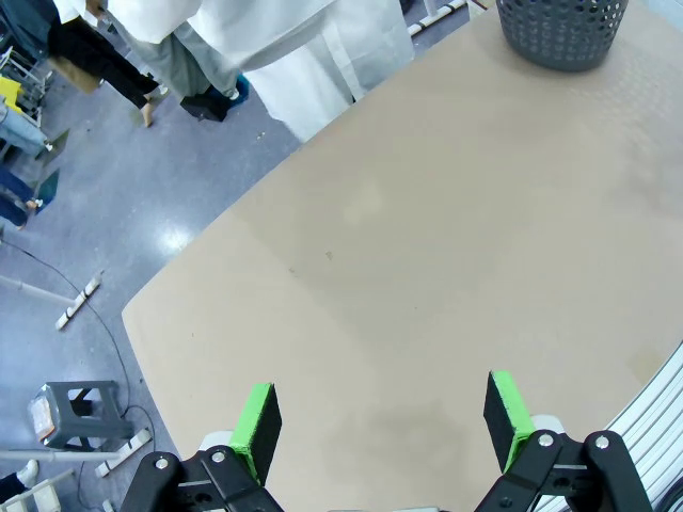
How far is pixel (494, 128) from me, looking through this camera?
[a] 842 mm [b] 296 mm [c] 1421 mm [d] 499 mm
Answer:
[d] 499 mm
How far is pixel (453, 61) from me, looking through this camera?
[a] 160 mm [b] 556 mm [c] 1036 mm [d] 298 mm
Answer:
[b] 556 mm
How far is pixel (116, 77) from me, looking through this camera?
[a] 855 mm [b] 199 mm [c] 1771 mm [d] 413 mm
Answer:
[c] 1771 mm
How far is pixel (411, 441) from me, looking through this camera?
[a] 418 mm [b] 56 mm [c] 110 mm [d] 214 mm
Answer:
[a] 418 mm
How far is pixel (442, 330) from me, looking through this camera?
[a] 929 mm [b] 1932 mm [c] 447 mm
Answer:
[c] 447 mm
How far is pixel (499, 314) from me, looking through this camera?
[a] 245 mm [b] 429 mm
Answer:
[b] 429 mm
